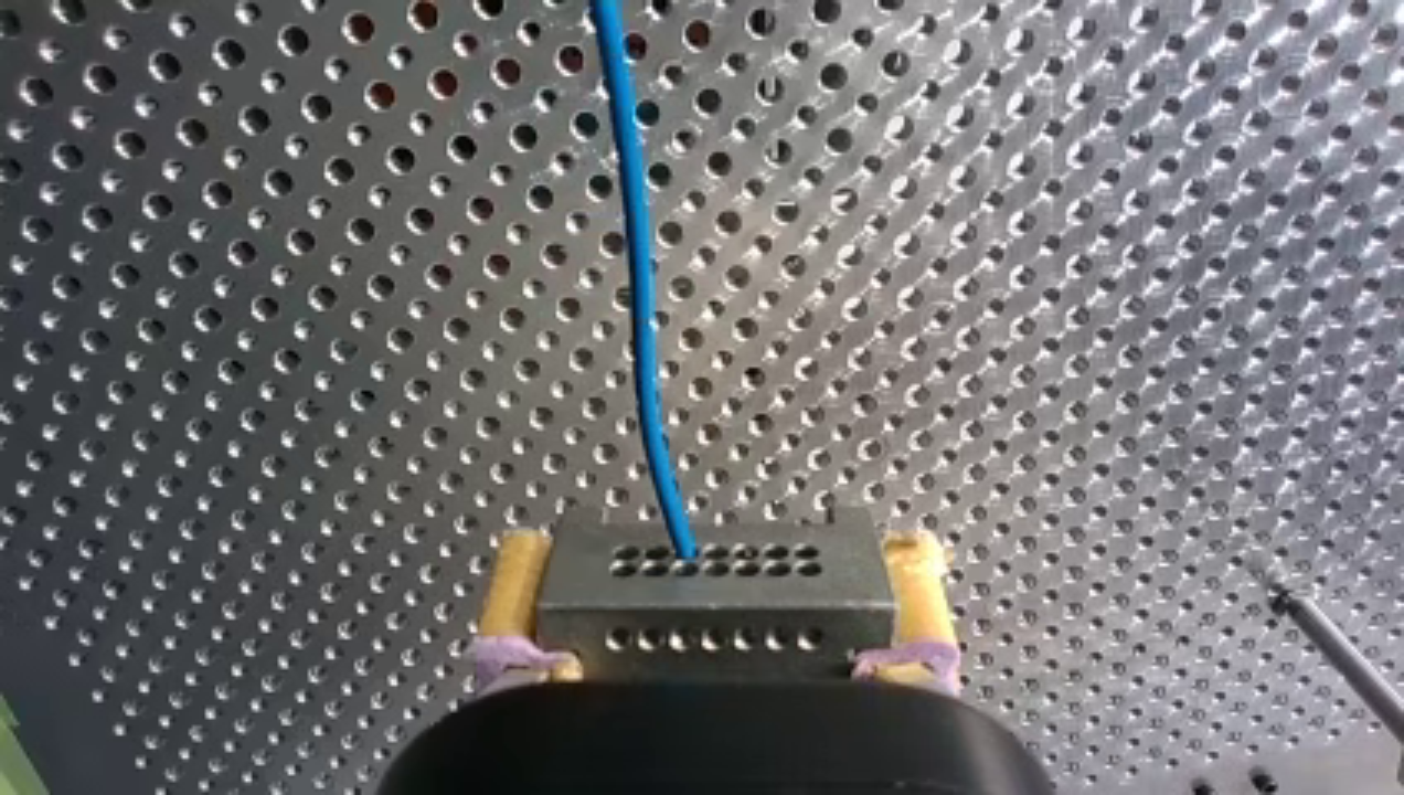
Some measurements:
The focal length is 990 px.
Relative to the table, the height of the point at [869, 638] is 9.5 inches.
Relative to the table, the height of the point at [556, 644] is 9.4 inches.
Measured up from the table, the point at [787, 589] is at 9.4 inches.
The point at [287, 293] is 0.0 inches above the table.
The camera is 12.9 inches above the table.
